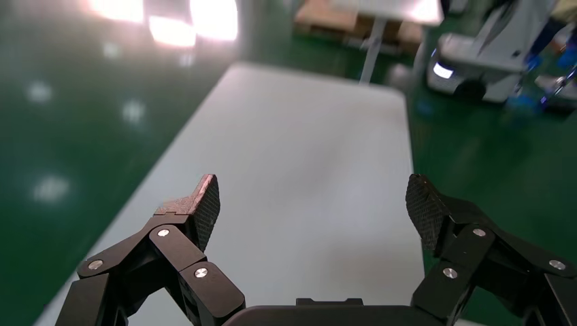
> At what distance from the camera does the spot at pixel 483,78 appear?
about 2.08 m
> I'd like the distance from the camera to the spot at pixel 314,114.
about 0.83 m
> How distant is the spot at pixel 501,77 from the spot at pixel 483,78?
about 0.11 m
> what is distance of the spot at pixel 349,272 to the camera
about 0.51 m
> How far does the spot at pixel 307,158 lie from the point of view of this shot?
about 0.71 m
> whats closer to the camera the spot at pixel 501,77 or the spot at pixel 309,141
the spot at pixel 309,141
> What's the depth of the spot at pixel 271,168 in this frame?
about 0.67 m
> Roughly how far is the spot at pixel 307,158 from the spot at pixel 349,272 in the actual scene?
about 0.29 m
